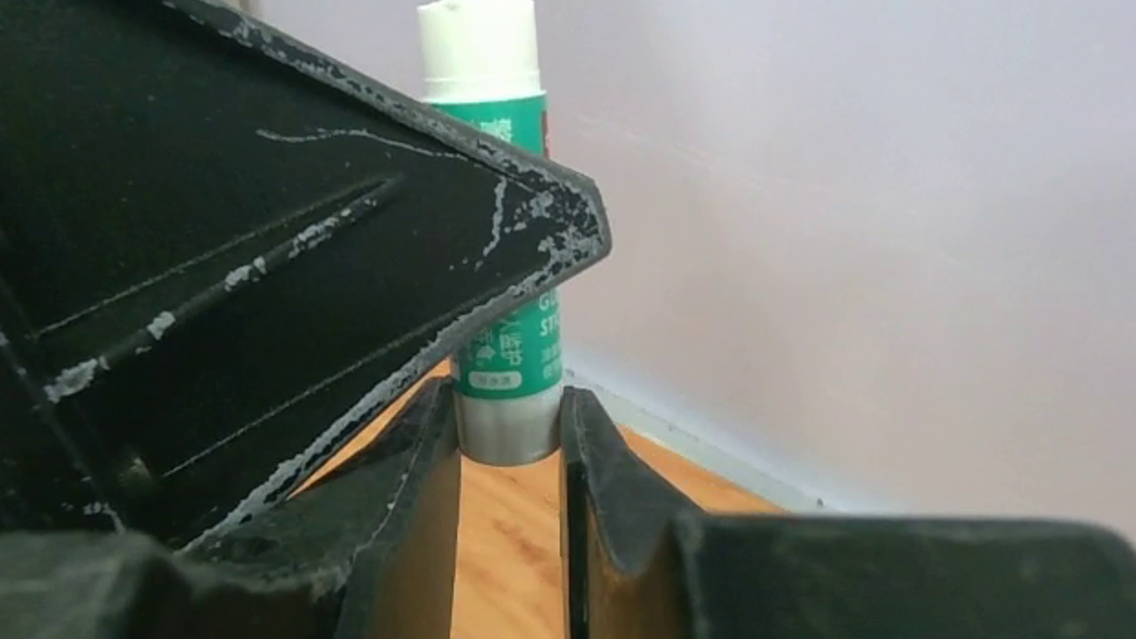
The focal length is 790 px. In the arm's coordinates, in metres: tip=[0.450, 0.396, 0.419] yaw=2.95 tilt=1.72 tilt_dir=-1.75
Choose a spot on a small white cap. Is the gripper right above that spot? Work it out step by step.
Small white cap: at (474, 24)
Where the gripper would land: (513, 398)
Error right in the picture ≈ -0.008 m
Error up in the picture ≈ 0.010 m
Picture right, in the arm's axes = (cos(yaw), sin(yaw)) = (cos(2.95), sin(2.95)) = (-0.982, 0.190)
Picture up, in the arm's axes = (-sin(yaw), cos(yaw)) = (-0.190, -0.982)
Move = error right * picture right + error up * picture up = -0.008 * (-0.982, 0.190) + 0.010 * (-0.190, -0.982) = (0.006, -0.011) m
New position = tip + move = (0.450, 0.396) + (0.006, -0.011) = (0.456, 0.385) m
Length of the move = sqrt(0.006^2 + (-0.011)^2) = 0.013 m
Lined up (within 0.02 m)? 0.013 < 0.02, so yes
